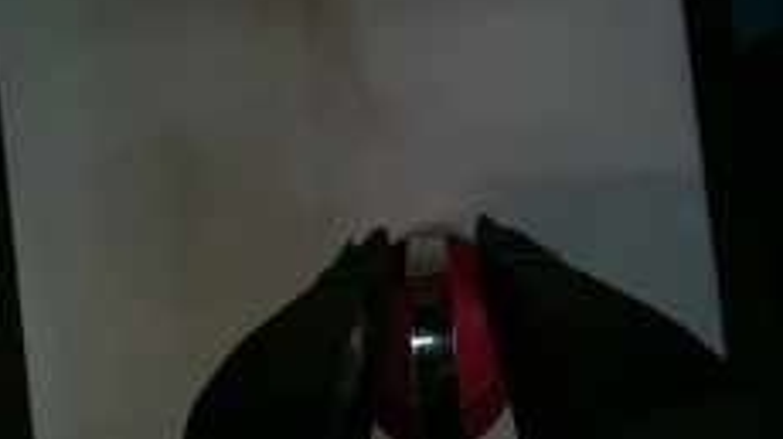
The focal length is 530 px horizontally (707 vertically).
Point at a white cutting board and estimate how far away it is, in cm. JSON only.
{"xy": [216, 73], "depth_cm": 18.4}
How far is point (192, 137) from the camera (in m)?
0.184
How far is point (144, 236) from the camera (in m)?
0.185
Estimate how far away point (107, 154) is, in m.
0.185
